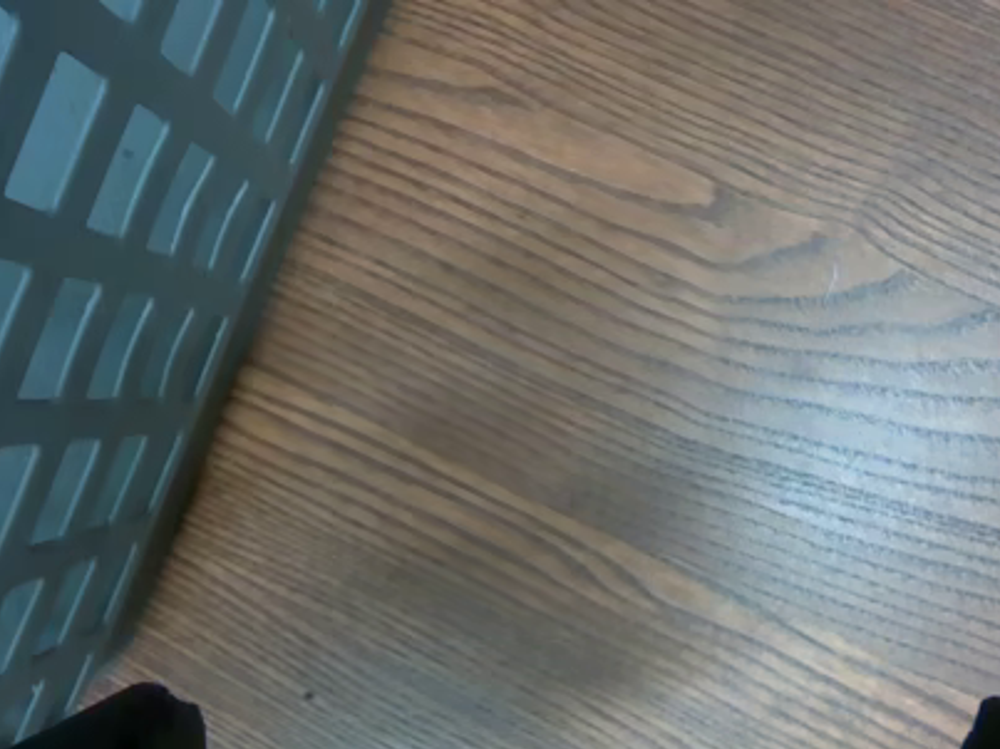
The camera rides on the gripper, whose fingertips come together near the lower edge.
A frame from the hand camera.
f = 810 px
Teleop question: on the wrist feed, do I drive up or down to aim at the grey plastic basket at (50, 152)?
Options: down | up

up

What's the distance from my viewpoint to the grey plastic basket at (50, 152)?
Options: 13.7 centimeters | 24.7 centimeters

13.7 centimeters

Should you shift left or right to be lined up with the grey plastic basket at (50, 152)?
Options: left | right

left

